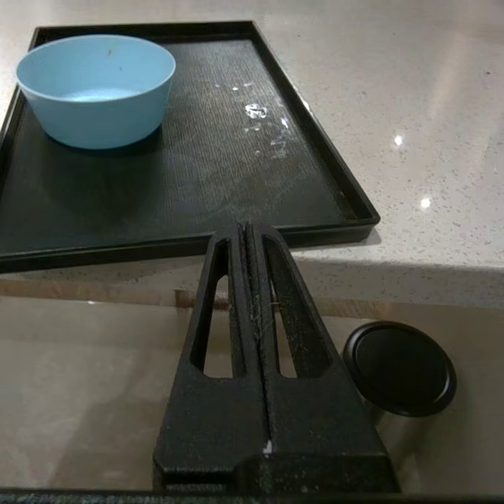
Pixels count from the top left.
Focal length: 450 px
Operator: Relative to the black lid, is steering to the right a move toward or away from it?
(a) away from
(b) toward
Robot: b
Operator: To hold on to the black lid for as long as possible while panning, which way should the camera go, right or left?
(a) left
(b) right
Robot: b
